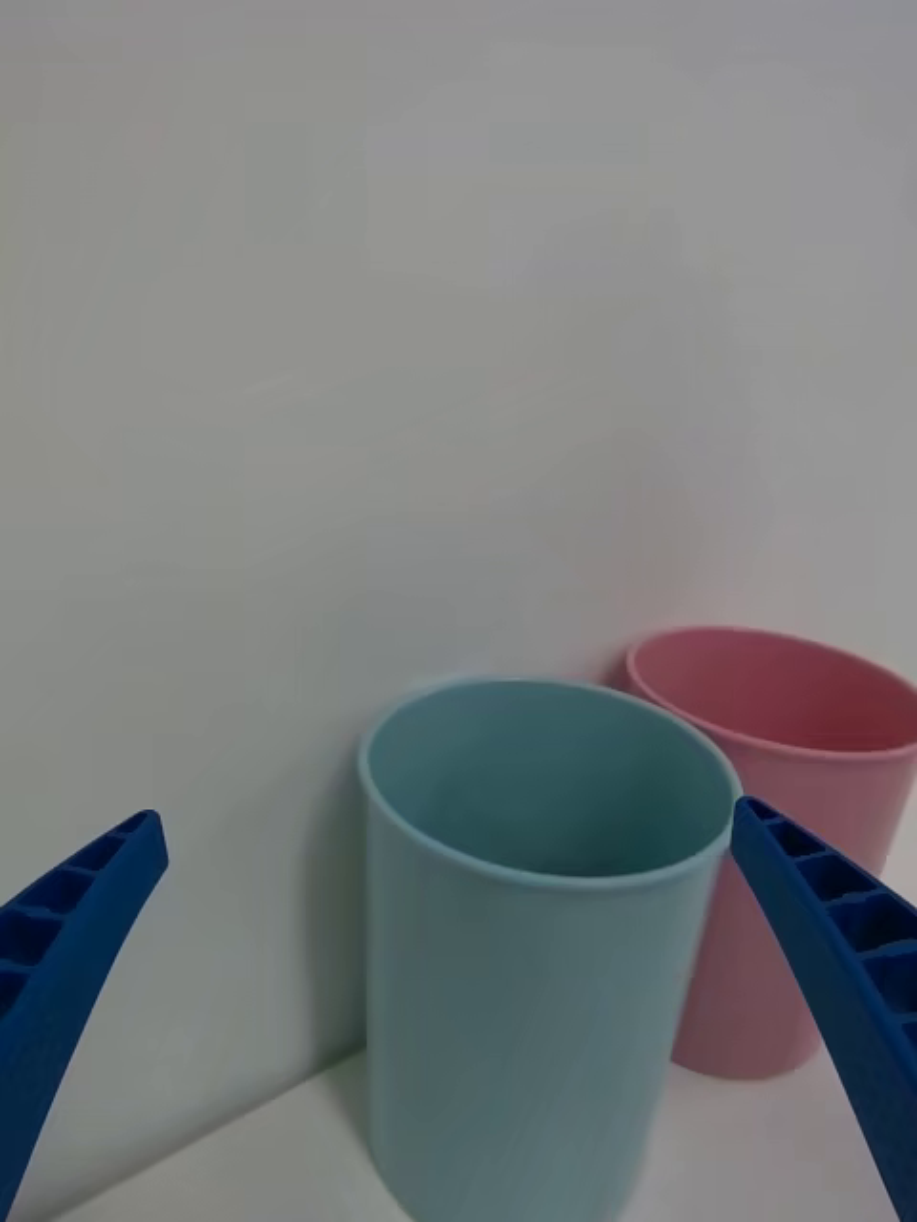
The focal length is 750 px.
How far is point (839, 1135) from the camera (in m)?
0.401
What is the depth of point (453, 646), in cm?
39.3
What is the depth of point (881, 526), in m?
0.612
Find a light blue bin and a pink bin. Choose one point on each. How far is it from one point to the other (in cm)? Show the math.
Light blue bin: pixel (514, 1032), depth ≈ 29.2 cm
Pink bin: pixel (801, 766), depth ≈ 35.1 cm
Difference in the image plane ≈ 16.7 cm
Depth difference = 35.1 − 29.2 = 5.9 cm
Straight-line distance = √(difference in the image plane² + depth difference²) = √(16.7² + 5.9²) = 17.7 cm
